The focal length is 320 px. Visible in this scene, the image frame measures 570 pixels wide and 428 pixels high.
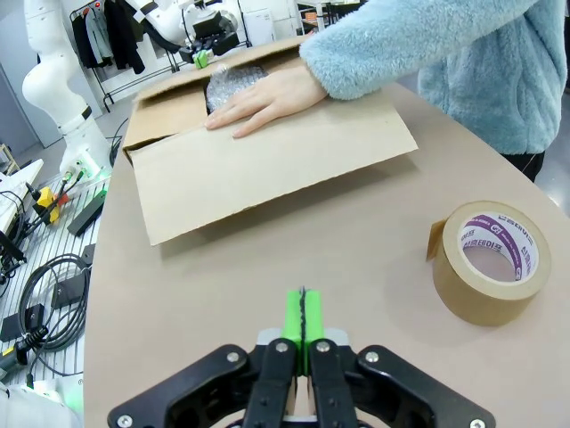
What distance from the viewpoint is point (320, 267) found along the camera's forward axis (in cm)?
31.8

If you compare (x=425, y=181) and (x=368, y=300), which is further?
(x=425, y=181)

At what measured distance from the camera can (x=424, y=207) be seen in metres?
0.345

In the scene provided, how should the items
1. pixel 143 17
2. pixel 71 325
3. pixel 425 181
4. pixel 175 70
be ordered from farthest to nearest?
1. pixel 175 70
2. pixel 143 17
3. pixel 71 325
4. pixel 425 181

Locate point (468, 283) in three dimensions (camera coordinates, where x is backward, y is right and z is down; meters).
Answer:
(-0.218, 0.144, 0.049)

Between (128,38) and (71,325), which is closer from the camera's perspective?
(71,325)

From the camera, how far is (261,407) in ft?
0.251

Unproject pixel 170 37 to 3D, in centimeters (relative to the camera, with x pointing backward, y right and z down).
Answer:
(-64.0, -27.7, -44.3)

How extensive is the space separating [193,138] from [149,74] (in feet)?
13.447

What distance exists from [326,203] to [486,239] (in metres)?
0.189

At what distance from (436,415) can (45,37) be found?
3.170ft

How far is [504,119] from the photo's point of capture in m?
0.443

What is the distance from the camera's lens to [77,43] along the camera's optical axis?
9.193ft

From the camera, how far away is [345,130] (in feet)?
1.162

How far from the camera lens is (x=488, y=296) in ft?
0.680

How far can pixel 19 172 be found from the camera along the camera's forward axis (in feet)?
3.129

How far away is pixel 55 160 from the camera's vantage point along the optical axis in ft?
9.734

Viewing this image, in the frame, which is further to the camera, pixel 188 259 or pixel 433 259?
pixel 188 259

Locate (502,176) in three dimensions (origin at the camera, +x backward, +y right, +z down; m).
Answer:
(-0.353, 0.290, -0.061)

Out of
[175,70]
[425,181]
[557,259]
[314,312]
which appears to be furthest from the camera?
[175,70]

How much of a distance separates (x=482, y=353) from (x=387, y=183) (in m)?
0.233

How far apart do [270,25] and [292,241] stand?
13.488 feet

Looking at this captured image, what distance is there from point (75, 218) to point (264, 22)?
12.449 ft
